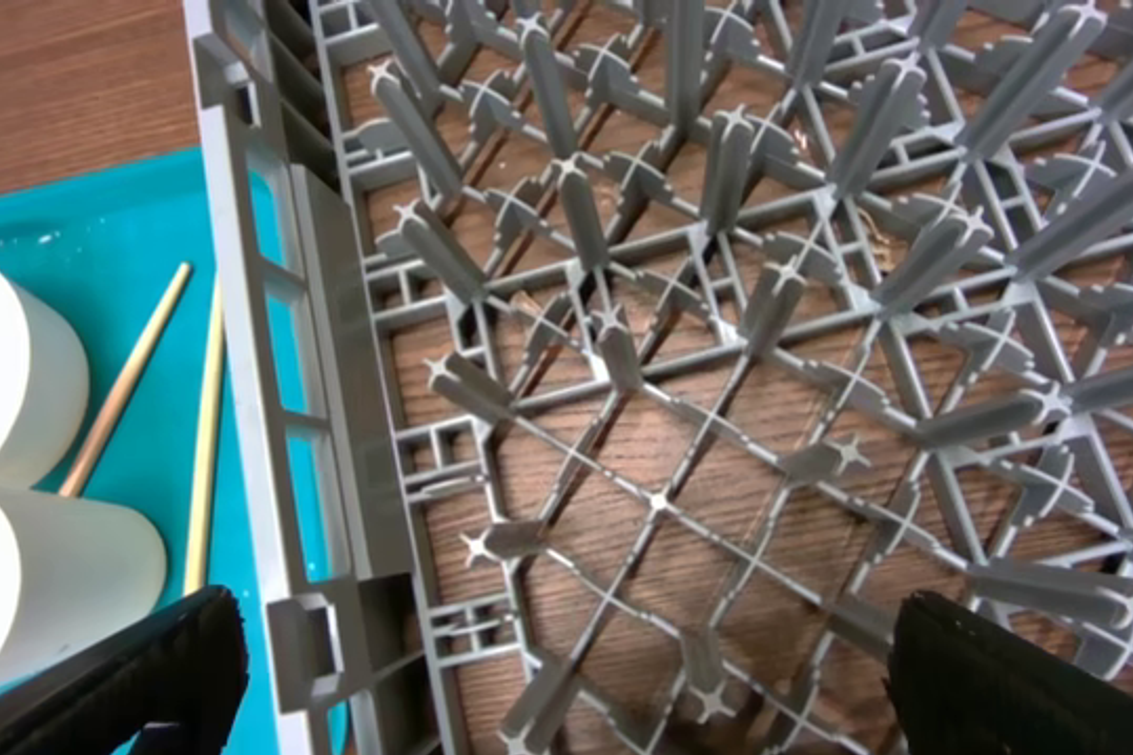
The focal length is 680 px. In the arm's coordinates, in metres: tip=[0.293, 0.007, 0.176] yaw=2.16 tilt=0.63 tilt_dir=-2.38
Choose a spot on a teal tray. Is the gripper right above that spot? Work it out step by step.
Teal tray: at (110, 232)
Spot straight below the gripper: (623, 549)
Error right in the image ~ -0.258 m
Error up in the image ~ 0.151 m
Image right, in the arm's axes = (cos(yaw), sin(yaw)) = (cos(2.16), sin(2.16)) = (-0.556, 0.831)
Image up, in the arm's axes = (-sin(yaw), cos(yaw)) = (-0.831, -0.556)
Move = error right * image right + error up * image up = -0.258 * (-0.556, 0.831) + 0.151 * (-0.831, -0.556) = (0.018, -0.298) m
Goal = tip + move = (0.293, 0.007) + (0.018, -0.298) = (0.311, -0.291) m
Distance to move = sqrt(0.018**2 + (-0.298)**2) = 0.299 m
Lined up (within 0.02 m)? 0.299 >= 0.02, so no
